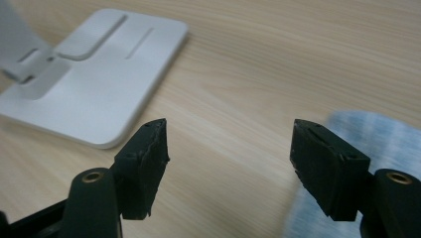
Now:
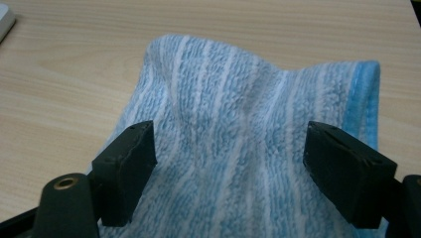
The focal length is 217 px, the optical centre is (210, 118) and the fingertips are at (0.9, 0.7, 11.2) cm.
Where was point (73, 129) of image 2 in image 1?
[241, 162]
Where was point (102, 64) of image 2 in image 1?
[261, 103]
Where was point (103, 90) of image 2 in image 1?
[266, 131]
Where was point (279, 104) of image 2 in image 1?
out of view
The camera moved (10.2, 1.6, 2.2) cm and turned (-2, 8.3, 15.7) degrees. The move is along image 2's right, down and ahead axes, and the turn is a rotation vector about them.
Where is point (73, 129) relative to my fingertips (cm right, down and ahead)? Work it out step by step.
Match in image 1: (241, 162)
Lens distortion: small
Without the rotation = (241, 162) rotated by (2, -8.3, -15.7) degrees = (219, 148)
Disparity in x = 219 - 73 = 146 px
Pixels from centre = 219 - 210 = 9 px
Depth = (focal length * move right - pixels from centre * move ahead) / disparity = (217 * 10.2 - 9 * 2.2) / 146 = (2213.4 - 19.8) / 146 = 2193.6 / 146 = 15.0 cm
Right of the camera = (x - centre x) * depth / focal length = (73 - 210) * 15.0 / 217 = -9.5 cm
Down from the camera = (y - centre y) * depth / focal length = (129 - 118) * 15.0 / 217 = 0.8 cm
Offset = (right, down, depth) - fingertips = (-9.5, 0.8, 15.0) - (0.9, 0.7, 11.2) = (-10.4, 0.1, 3.8) cm
Between the fingers? no
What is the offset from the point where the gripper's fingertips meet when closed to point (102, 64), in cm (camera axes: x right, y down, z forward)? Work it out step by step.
Match in image 1: (261, 103)
Lens distortion: small
Without the rotation = (261, 103) rotated by (2, -8.3, -15.7) degrees = (222, 87)
Disparity in x = 222 - 102 = 120 px
Pixels from centre = 222 - 210 = 12 px
Depth = (focal length * move right - pixels from centre * move ahead) / disparity = (217 * 10.2 - 12 * 2.2) / 120 = (2213.4 - 26.4) / 120 = 2187 / 120 = 18.2 cm
Right of the camera = (x - centre x) * depth / focal length = (102 - 210) * 18.2 / 217 = -9.1 cm
Down from the camera = (y - centre y) * depth / focal length = (64 - 118) * 18.2 / 217 = -4.5 cm
Offset = (right, down, depth) - fingertips = (-9.1, -4.5, 18.2) - (0.9, 0.7, 11.2) = (-10.0, -5.2, 7.0) cm
Between the fingers? no
